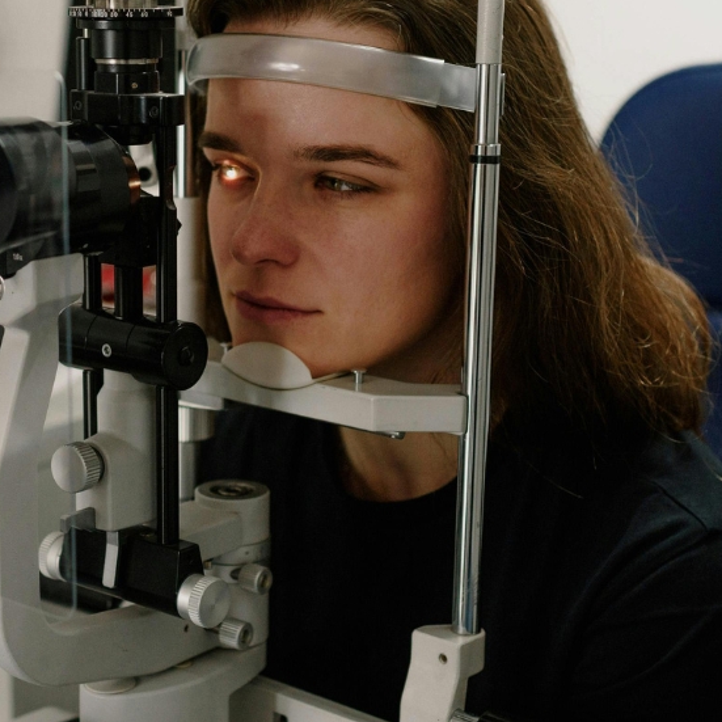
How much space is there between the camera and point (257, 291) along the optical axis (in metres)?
0.97

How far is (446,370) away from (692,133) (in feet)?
1.15

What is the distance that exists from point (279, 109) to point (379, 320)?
0.18 meters

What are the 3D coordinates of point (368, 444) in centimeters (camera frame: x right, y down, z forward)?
(1, 8, 121)

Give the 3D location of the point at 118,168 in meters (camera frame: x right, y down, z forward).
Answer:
(-0.14, -0.11, 0.72)

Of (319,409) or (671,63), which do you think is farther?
(671,63)

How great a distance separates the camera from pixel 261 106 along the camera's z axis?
0.95 m

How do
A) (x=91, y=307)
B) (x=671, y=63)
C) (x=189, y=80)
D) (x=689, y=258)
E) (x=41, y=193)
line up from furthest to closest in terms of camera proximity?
(x=671, y=63) → (x=689, y=258) → (x=189, y=80) → (x=91, y=307) → (x=41, y=193)

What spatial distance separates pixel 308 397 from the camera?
90cm

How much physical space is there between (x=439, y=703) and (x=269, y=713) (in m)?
0.15

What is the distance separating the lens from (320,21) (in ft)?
3.26

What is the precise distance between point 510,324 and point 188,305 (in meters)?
0.28

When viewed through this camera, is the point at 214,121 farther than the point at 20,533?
Yes

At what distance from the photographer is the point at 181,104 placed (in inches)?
33.2

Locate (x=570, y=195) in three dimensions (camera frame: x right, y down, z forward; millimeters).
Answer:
(170, -135, 1056)

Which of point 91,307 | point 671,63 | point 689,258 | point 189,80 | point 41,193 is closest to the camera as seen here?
point 41,193

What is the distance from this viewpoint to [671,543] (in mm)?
1016

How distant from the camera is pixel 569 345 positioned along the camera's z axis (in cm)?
109

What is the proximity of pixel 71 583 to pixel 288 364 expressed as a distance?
0.24 metres

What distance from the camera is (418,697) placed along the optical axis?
0.86 m

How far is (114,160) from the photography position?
72cm

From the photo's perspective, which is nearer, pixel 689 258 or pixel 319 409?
pixel 319 409

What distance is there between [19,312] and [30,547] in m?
0.14
